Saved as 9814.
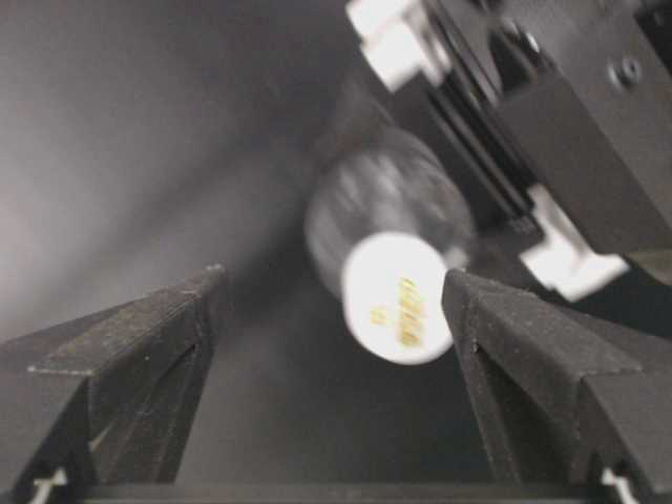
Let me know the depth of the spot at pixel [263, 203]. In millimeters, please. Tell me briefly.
The spot at pixel [263, 203] sits 384 mm from the camera.
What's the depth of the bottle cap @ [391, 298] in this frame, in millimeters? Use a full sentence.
The estimated depth of the bottle cap @ [391, 298] from the camera is 192 mm.
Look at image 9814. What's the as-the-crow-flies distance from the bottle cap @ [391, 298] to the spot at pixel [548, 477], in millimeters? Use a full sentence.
From the bottle cap @ [391, 298] to the spot at pixel [548, 477] it is 85 mm.
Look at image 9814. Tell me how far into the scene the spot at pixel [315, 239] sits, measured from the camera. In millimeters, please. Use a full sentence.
From the lens, the spot at pixel [315, 239] is about 274 mm away.
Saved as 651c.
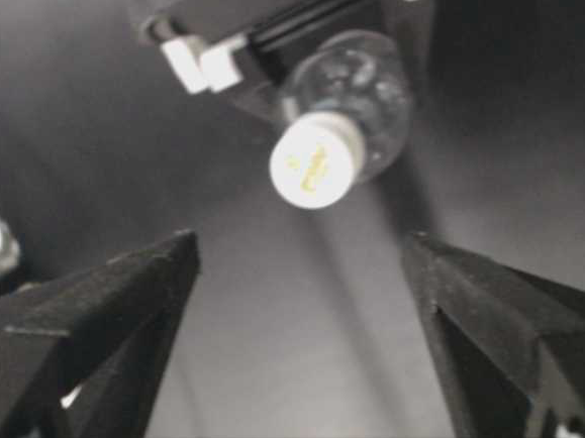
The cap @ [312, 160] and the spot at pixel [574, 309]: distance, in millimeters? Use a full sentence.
The straight-line distance between the cap @ [312, 160] and the spot at pixel [574, 309] is 150 mm.
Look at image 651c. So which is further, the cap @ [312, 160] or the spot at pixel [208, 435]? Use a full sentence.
As for the cap @ [312, 160] and the spot at pixel [208, 435], the farther away is the spot at pixel [208, 435].
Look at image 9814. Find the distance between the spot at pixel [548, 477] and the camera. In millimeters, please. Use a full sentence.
The range from the camera to the spot at pixel [548, 477] is 114 mm.
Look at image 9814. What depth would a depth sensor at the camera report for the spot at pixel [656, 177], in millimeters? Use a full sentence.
The picture puts the spot at pixel [656, 177] at a depth of 185 mm.
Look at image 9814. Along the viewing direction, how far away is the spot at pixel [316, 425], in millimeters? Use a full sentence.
The distance from the camera to the spot at pixel [316, 425] is 417 mm.
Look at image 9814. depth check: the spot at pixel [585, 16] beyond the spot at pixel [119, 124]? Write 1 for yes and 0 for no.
0
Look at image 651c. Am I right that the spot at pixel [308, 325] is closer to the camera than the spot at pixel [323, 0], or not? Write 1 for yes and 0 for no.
0
